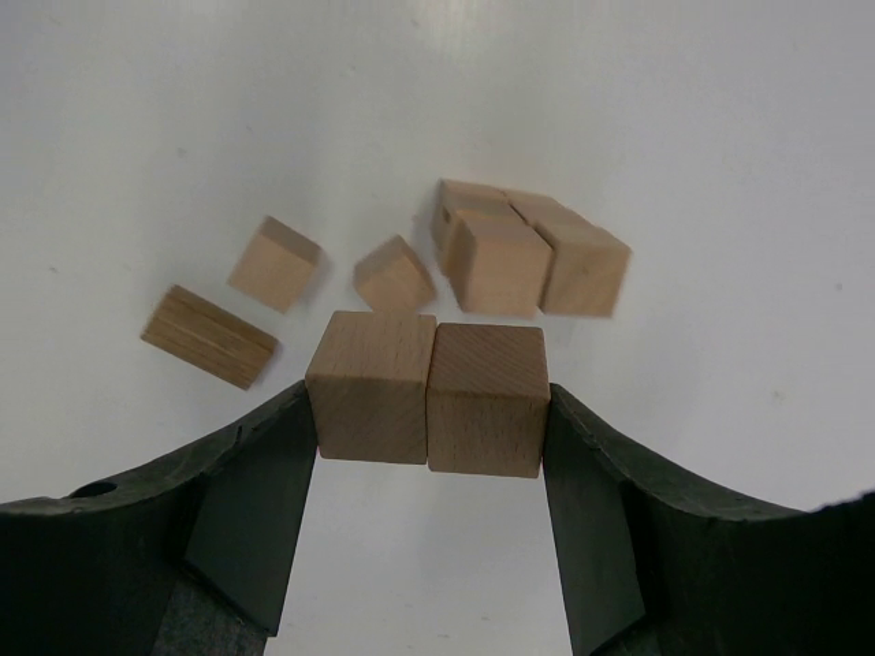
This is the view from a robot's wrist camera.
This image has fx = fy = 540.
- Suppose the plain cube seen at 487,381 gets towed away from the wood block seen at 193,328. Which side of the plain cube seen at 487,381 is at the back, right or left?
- Left.
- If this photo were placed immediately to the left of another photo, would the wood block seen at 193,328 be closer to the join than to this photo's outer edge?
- No.
